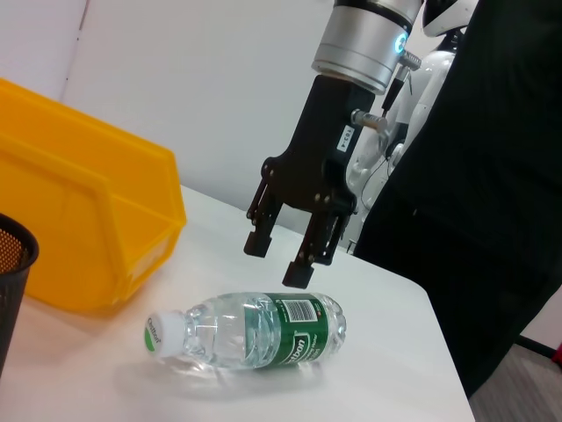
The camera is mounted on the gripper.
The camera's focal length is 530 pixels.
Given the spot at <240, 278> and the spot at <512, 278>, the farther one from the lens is the spot at <512, 278>.
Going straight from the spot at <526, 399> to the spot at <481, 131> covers 193.0 cm.
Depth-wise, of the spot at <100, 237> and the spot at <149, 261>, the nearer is the spot at <100, 237>.
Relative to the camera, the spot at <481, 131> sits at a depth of 95.4 cm.
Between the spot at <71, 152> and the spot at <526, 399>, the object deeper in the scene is the spot at <526, 399>.
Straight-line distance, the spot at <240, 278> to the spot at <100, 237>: 22.8 cm.
